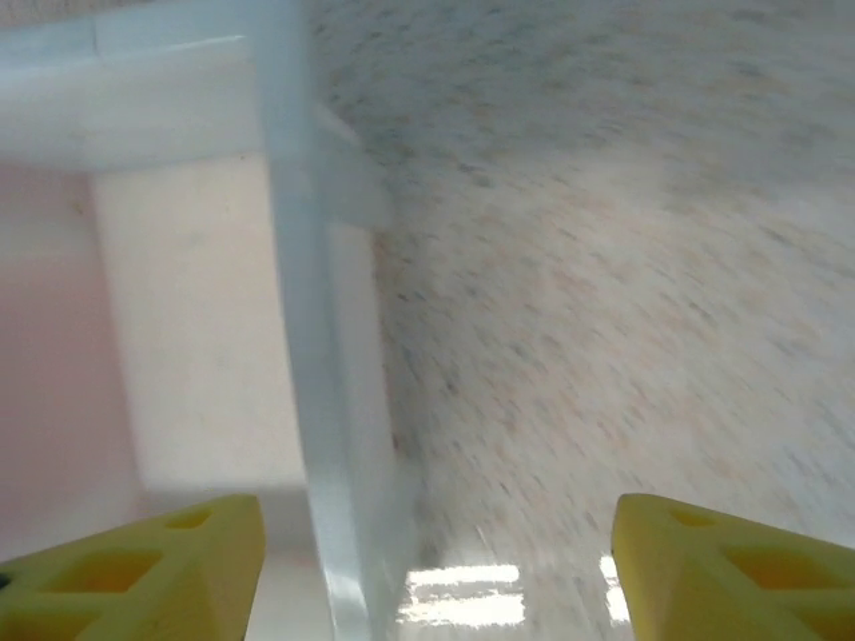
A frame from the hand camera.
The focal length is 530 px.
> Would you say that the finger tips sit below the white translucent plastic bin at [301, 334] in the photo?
yes
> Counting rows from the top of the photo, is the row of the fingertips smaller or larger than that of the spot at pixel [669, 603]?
smaller
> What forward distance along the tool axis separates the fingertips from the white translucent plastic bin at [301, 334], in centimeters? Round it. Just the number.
2
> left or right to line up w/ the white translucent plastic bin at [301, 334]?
left
